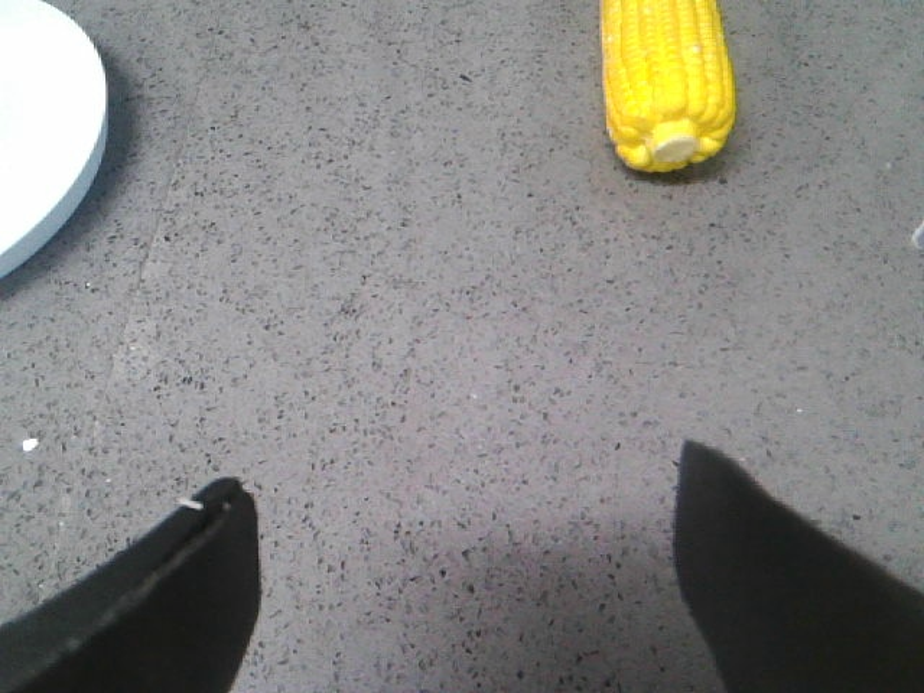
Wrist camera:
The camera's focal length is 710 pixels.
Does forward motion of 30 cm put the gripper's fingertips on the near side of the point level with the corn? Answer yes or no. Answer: No
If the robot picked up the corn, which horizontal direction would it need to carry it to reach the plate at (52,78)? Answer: Left
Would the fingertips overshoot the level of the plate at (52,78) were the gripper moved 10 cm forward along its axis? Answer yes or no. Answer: No
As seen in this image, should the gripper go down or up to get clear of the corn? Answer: Down
